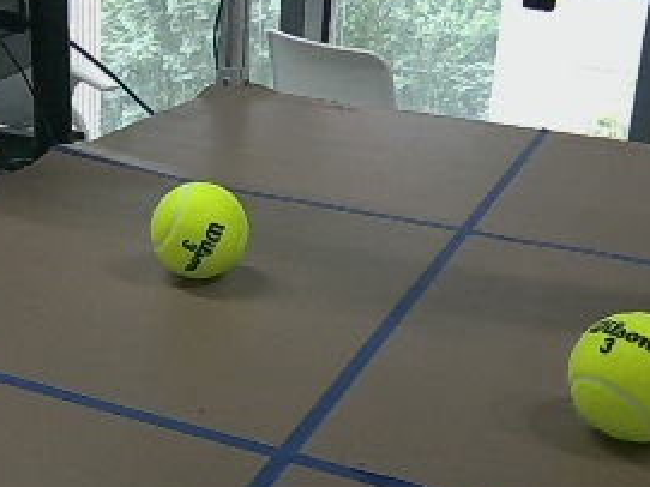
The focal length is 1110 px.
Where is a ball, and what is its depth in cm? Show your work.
Location: (636, 368)
Endpoints: (638, 313), (638, 442)
Size in the image = 442 - 313 = 129 px
Real size: about 6.7 cm
Distance = focal length * real size / size in the image = 1110 * 6.7 / 129 = 57.7 cm
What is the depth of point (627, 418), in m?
0.571
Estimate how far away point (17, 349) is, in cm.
66.5
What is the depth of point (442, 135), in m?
1.208
